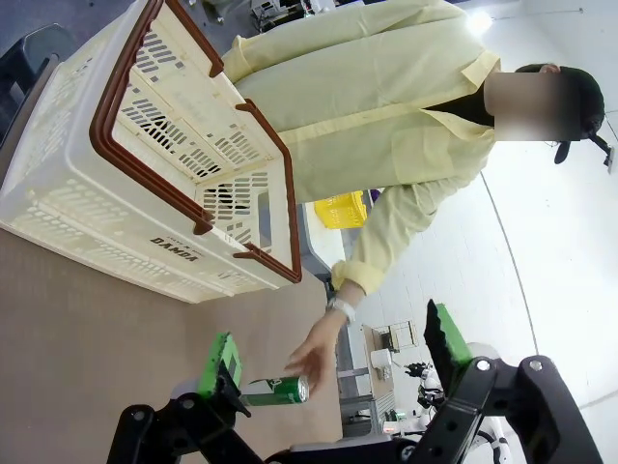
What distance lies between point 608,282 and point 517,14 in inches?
196.30

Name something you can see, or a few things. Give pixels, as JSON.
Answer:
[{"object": "can", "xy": [275, 391]}]

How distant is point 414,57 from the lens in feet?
2.006

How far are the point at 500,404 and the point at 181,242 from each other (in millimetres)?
330

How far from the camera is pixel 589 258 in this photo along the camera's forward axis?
3.732 m

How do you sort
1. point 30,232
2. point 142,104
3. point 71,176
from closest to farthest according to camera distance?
point 71,176, point 30,232, point 142,104

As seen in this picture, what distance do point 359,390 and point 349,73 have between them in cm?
447.8

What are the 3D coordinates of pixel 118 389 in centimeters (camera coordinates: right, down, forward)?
(-25.2, 18.1, 37.2)

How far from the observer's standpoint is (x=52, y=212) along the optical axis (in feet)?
0.851

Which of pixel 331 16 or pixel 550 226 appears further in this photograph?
pixel 550 226

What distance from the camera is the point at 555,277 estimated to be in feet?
12.935

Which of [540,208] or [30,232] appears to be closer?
[30,232]

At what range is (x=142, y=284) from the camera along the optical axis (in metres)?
0.458

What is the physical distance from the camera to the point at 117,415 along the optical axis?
355 millimetres

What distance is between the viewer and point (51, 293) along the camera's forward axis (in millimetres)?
316

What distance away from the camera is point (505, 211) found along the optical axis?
4.552m

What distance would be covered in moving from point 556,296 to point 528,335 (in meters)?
0.661

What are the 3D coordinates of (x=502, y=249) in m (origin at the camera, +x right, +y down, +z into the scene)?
(2.629, 0.035, 4.426)
